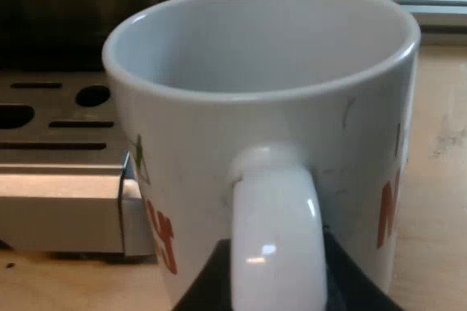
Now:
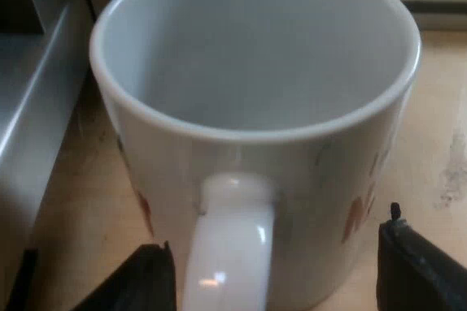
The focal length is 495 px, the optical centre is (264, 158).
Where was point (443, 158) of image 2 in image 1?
[436, 130]
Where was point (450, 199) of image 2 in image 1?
[438, 153]
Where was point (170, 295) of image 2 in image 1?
on the gripper
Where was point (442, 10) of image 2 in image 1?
[439, 33]
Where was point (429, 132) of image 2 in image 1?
[427, 114]
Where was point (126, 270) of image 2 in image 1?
on the gripper
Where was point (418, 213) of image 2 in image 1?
[418, 161]
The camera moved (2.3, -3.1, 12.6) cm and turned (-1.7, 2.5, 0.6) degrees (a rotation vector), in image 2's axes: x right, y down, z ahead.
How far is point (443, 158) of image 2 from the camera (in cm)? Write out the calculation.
In image 1: (436, 130)
Lens distortion: small
Without the rotation = (436, 130) rotated by (1.7, -2.5, -0.6) degrees = (412, 114)
Disparity in y = 114 - 158 = -44 px
Pixels from centre = 114 - 158 = -44 px
Depth = (focal length * move down - pixels from centre * move ahead) / disparity = (495 * (-3.1) - (-44) * 12.6) / (-44) = (-1534.5 - (-554.4)) / (-44) = -980.1 / (-44) = 22.3 cm
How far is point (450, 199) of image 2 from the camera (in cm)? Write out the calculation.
In image 1: (438, 153)
Lens distortion: small
Without the rotation = (438, 153) rotated by (1.7, -2.5, -0.6) degrees = (414, 137)
Disparity in y = 137 - 199 = -62 px
Pixels from centre = 137 - 158 = -21 px
Depth = (focal length * move down - pixels from centre * move ahead) / disparity = (495 * (-3.1) - (-21) * 12.6) / (-62) = (-1534.5 - (-264.6)) / (-62) = -1269.9 / (-62) = 20.5 cm
